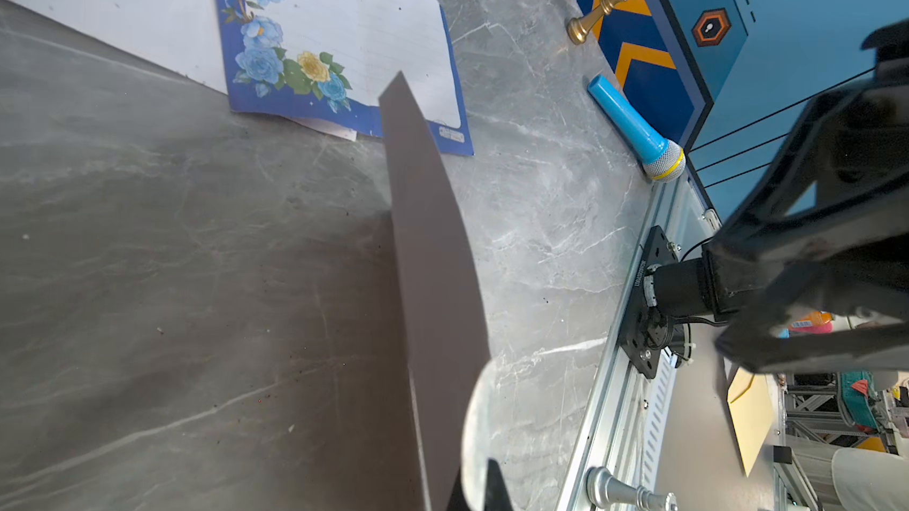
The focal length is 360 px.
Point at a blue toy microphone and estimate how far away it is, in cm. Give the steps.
Position in the image: (662, 155)
Opposite edges: (589, 85), (679, 176)
Span in the image = √((679 − 589)² + (176 − 85)²) = 128 px
Real span ≈ 17.2 cm
Distance from the camera = focal length × real span ÷ span in the image = 360 × 17.2 ÷ 128 = 48.4 cm
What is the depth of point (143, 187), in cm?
15.8
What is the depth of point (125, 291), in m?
0.147
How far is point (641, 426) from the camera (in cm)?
38.1
